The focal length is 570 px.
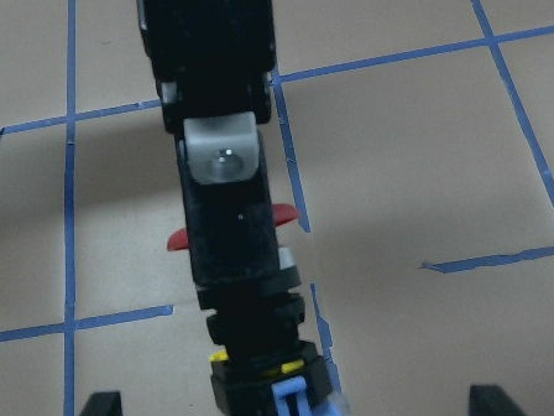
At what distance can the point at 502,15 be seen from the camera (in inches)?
25.52

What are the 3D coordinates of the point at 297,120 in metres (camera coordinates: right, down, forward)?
(0.022, -0.095, 0.620)

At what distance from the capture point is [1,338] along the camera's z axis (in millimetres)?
552

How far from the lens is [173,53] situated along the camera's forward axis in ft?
0.77

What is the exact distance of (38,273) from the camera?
1.889 ft

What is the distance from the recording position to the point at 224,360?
294 mm

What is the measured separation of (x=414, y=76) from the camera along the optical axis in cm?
62.7

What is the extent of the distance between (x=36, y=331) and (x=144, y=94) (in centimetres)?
28.3

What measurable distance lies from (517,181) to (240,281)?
0.39 metres

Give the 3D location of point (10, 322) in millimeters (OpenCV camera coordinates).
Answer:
(-263, 113, 557)

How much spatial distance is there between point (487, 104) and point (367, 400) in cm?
32.6

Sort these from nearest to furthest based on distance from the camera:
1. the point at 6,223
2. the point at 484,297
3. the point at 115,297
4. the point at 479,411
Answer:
1. the point at 479,411
2. the point at 484,297
3. the point at 115,297
4. the point at 6,223

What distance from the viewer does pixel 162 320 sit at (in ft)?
1.78

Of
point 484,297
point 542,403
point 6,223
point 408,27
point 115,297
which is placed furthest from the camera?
point 408,27

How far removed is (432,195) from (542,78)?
18.2 centimetres

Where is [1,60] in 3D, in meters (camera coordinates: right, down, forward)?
(-0.345, -0.185, 0.699)

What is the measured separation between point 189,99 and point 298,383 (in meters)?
0.14

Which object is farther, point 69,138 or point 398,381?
point 69,138

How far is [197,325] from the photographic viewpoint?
538 millimetres

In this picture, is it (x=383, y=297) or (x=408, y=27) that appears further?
(x=408, y=27)

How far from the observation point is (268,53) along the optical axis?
0.796 feet

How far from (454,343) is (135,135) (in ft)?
1.28
